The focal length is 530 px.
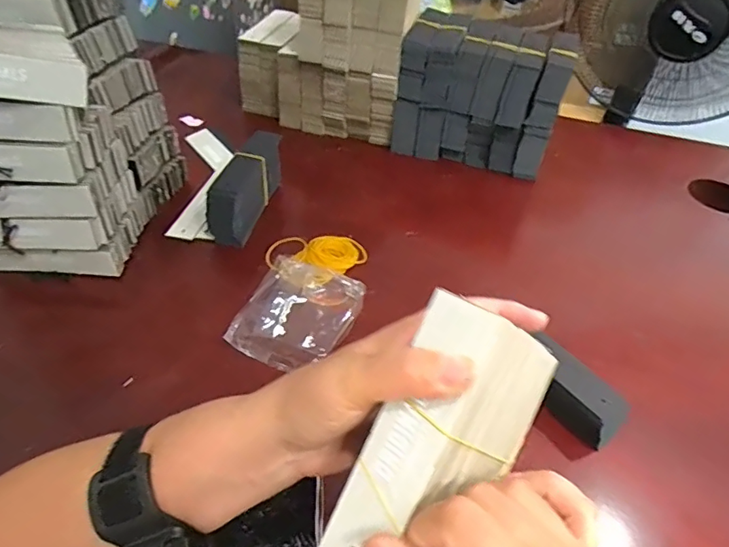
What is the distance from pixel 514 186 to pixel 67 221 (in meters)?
0.529

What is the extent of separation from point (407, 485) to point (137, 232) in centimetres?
43.6

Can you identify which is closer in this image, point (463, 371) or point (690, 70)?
point (463, 371)

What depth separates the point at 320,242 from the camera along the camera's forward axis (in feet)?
1.839

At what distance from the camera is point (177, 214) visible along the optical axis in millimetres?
586

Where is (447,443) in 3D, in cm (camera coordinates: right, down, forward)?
(3.4, 6.9, 21.4)

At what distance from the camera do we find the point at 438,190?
715 millimetres

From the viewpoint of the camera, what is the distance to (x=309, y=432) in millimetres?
240

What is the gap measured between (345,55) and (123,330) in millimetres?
420

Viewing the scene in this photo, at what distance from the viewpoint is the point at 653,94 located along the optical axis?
1.119 m

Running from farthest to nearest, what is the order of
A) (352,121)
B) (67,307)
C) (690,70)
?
(690,70), (352,121), (67,307)

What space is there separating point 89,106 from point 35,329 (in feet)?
0.915

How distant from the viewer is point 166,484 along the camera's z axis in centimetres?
26.1

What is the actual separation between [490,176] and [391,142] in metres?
0.141

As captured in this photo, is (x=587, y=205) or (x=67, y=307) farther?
(x=587, y=205)

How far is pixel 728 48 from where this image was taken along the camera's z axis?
982mm

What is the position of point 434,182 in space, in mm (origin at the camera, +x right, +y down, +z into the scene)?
(95, -124, 717)

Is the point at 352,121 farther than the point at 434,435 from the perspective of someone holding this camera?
Yes

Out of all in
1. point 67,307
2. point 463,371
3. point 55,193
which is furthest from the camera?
point 67,307

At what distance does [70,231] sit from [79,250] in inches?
0.91

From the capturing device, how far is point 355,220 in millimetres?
697

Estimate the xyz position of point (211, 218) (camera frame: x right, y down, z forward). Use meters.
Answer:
(-0.156, -0.055, 0.534)

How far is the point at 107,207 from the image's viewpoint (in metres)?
0.486
